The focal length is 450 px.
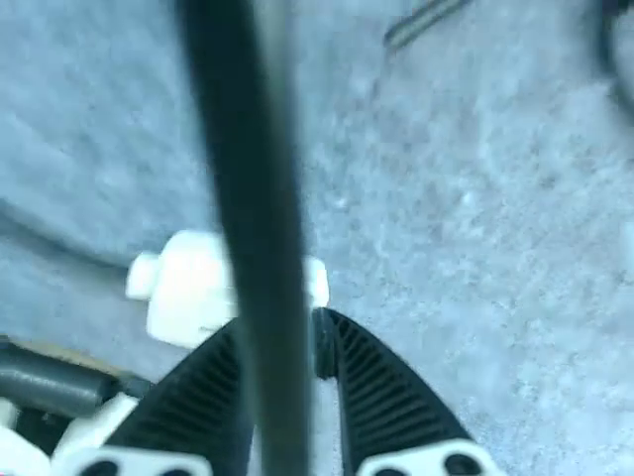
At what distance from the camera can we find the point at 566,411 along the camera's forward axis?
0.565 ft

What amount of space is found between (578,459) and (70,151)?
220mm

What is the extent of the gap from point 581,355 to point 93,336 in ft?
0.52

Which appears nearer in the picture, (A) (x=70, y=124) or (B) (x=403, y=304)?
(A) (x=70, y=124)

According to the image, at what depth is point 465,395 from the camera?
6.36 inches

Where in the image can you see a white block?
(193,288)

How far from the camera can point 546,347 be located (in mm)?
151

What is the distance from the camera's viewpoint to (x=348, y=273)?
0.13 metres

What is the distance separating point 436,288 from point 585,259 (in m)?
0.04

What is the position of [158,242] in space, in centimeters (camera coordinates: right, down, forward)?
(-4.4, 0.1, 11.8)

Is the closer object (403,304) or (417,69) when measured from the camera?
(417,69)

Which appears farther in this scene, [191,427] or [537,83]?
[537,83]

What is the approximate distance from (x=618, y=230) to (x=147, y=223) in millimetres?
129

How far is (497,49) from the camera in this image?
99 mm

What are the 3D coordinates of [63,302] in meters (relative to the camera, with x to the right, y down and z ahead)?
(-0.075, 0.018, 0.128)

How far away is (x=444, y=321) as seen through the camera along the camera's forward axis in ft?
0.47

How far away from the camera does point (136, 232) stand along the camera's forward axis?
4.60 inches

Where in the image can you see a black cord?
(249, 178)

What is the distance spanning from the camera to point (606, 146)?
11.3 cm
